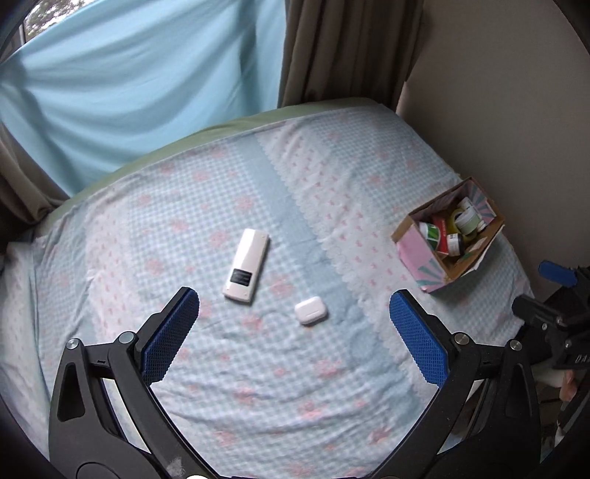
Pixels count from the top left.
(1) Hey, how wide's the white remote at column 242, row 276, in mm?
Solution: approximately 57 mm
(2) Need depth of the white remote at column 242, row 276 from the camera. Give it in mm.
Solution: approximately 433 mm
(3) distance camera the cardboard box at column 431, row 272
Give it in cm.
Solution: approximately 41.0 cm
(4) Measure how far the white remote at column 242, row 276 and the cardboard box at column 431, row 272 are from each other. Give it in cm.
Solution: approximately 38.9 cm
